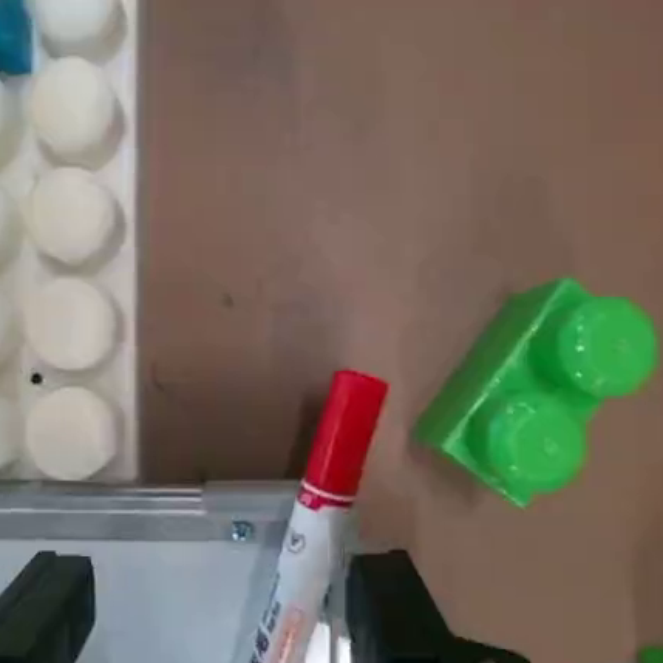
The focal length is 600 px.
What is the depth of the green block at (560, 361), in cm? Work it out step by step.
Actual size ≈ 5.9 cm
Endpoints: (476, 475), (608, 297)
Size in pixels = √((608 − 476)² + (475 − 297)²) = 222 px
Depth = focal length × actual size ÷ size in pixels = 600 × 5.9 ÷ 222 = 15.9 cm
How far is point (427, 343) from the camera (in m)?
0.21
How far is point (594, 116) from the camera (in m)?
0.21
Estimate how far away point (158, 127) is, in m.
0.21
